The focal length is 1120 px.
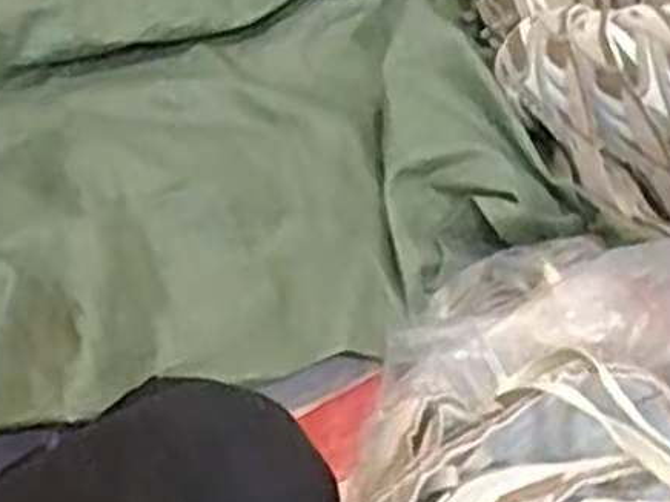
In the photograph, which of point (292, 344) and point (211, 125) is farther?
point (211, 125)

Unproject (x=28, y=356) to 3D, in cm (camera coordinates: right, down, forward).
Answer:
(-24.1, 8.3, 88.6)

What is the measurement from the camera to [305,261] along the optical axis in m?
1.01

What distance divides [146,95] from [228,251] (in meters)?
0.20

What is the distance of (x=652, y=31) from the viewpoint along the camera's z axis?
1.02 m

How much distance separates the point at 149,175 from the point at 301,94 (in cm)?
21.0

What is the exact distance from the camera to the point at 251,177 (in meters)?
1.04

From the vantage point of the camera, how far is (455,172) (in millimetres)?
998

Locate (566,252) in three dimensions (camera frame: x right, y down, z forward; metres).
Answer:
(0.198, 0.001, 0.964)

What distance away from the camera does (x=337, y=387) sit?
0.94 metres

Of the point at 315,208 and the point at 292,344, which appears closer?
the point at 292,344

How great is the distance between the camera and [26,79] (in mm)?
1107

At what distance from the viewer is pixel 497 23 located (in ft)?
3.72

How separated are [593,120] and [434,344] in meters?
0.28

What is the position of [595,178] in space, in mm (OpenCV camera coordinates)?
(235, -66, 1012)

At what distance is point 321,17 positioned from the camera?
46.90 inches

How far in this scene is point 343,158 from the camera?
1.07 meters

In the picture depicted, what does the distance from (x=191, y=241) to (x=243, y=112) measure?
163 millimetres

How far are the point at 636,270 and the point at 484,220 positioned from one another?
0.15 m

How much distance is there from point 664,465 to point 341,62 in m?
0.84
